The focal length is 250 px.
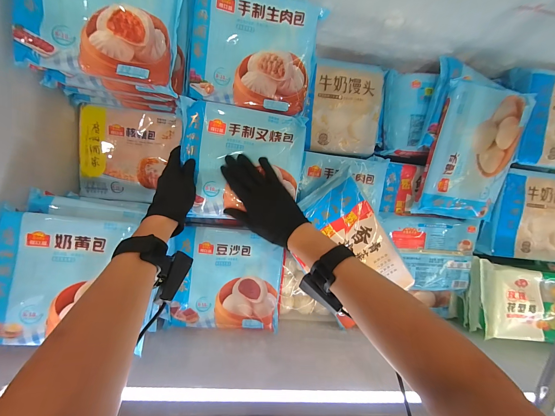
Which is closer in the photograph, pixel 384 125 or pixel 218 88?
pixel 218 88

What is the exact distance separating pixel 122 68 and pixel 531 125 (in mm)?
809

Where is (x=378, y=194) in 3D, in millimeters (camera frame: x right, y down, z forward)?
(221, -29, 539)

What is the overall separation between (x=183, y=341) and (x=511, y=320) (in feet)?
2.237

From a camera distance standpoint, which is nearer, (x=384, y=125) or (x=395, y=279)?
(x=395, y=279)

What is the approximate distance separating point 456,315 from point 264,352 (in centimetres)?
51.9

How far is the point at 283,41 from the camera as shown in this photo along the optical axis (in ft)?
1.390

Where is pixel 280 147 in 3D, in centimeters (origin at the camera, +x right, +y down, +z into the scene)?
(0.6, -10.6, 42.9)

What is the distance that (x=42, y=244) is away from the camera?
14.65 inches

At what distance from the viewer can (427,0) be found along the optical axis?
408mm

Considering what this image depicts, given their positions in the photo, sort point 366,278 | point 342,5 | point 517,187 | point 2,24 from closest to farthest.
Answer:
point 366,278 < point 2,24 < point 342,5 < point 517,187

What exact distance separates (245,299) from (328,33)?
582 mm

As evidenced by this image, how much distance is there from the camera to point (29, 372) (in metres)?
0.186

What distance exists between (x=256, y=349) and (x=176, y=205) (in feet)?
0.979

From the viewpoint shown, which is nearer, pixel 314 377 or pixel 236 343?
pixel 314 377

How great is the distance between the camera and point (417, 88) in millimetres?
572

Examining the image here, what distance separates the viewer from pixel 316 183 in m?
0.512

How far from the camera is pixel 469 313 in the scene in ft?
1.923

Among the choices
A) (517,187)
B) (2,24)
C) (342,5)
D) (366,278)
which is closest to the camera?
(366,278)

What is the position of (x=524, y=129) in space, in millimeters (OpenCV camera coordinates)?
(539, -173, 539)

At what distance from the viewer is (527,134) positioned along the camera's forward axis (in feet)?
1.793

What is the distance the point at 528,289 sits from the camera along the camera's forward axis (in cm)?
54.0

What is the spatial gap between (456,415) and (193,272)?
0.420 meters
